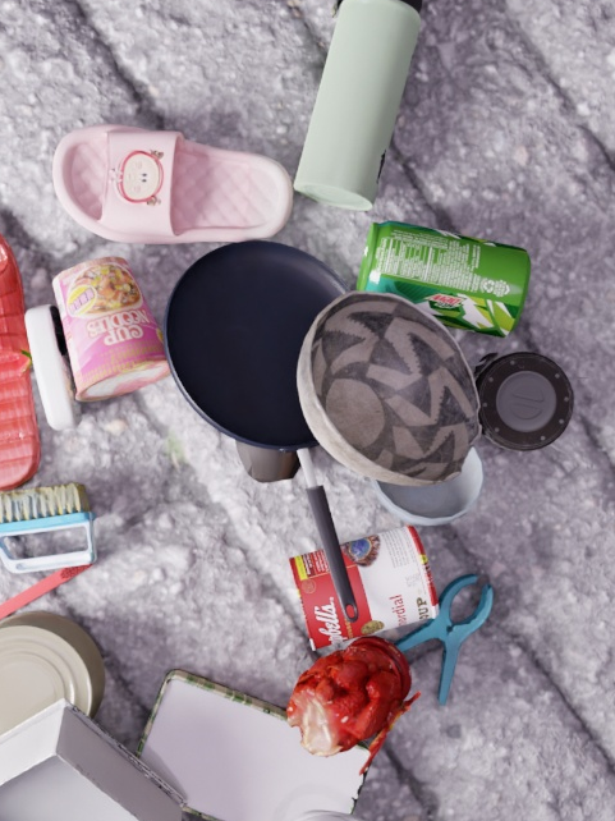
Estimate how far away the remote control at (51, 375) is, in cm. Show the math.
Opposite edges: (36, 306), (65, 430)
Physical size across the line of sight ≈ 11.5 cm
Size in pixels = √((65 - 36)² + (430 - 306)²) = 127 px
Focal length ≈ 1170 px
Distance from the camera = focal length × physical size / size in pixels = 1170 × 11.5 / 127 = 105.9 cm
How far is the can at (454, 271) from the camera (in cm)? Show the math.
Opposite edges: (361, 260), (527, 295)
Physical size across the line of sight ≈ 15.3 cm
Size in pixels = √((527 - 361)² + (295 - 260)²) = 170 px
Distance from the camera = focal length × physical size / size in pixels = 1170 × 15.3 / 170 = 105.3 cm
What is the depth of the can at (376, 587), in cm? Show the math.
Opposite edges: (301, 605), (430, 570)
Physical size across the line of sight ≈ 12.0 cm
Size in pixels = √((430 - 301)² + (605 - 570)²) = 134 px
Distance from the camera = focal length × physical size / size in pixels = 1170 × 12.0 / 134 = 104.8 cm
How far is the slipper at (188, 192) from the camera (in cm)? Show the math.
Opposite edges: (52, 175), (292, 204)
Physical size across the line of sight ≈ 22.1 cm
Size in pixels = √((292 - 52)² + (204 - 175)²) = 242 px
Distance from the camera = focal length × physical size / size in pixels = 1170 × 22.1 / 242 = 106.8 cm
